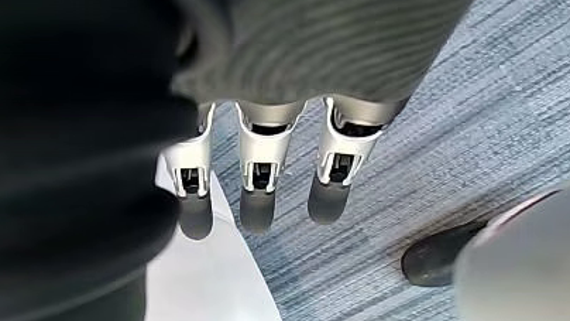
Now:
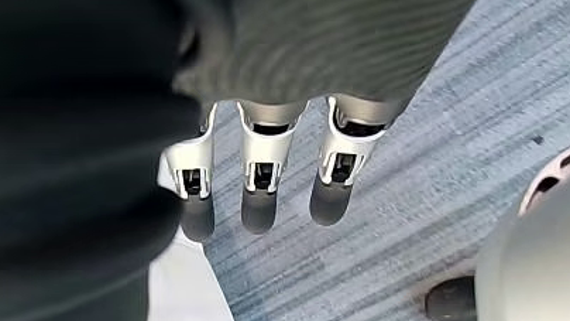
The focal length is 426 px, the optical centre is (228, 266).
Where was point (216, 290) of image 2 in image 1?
[256, 269]
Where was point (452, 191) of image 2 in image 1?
[511, 154]
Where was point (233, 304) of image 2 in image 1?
[268, 282]
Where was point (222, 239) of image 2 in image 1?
hidden
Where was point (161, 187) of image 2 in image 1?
on the gripper
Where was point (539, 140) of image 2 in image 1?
out of view
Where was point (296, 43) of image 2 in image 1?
on the gripper
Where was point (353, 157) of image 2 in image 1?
on the gripper
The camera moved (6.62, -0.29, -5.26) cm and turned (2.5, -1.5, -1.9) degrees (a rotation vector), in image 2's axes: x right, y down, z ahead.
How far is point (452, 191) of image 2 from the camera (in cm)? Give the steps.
Match in image 1: (511, 154)
Lens distortion: small
Without the rotation = (511, 154) rotated by (-2.5, 1.5, 1.9) degrees = (528, 181)
Parallax in x = 528 - 452 = 76 px
Pixels from centre = 528 - 228 = 300 px
Depth = (focal length * move right - pixels from centre * move ahead) / parallax = (426 * 6.62 - 300 * (-5.26)) / 76 = (2820.12 - (-1578)) / 76 = 4398.12 / 76 = 57.9 cm
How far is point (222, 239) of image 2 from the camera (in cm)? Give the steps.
Match in image 1: hidden, so can't triangulate
Depth by eye: about 73.8 cm
